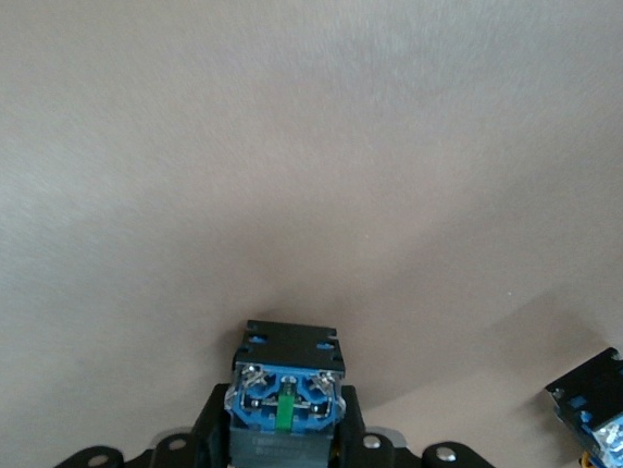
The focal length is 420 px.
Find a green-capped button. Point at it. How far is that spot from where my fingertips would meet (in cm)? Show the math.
Where the fingertips would meet: pixel (285, 408), depth ~ 16.4 cm
Green-capped button: pixel (285, 402), depth ~ 12.8 cm
Forward = object depth - fingertip depth = 12.8 - 16.4 = -3.6 cm
Right of the fingertips ~ 0.2 cm
Down from the fingertips ~ -1.6 cm
Total distance = sqrt(forward**2 + right**2 + down**2) = sqrt((-3.6)**2 + 0.2**2 + (-1.6)**2) = 3.9 cm
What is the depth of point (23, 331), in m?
0.148
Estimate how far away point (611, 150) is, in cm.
15.0
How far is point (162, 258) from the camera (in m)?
0.146
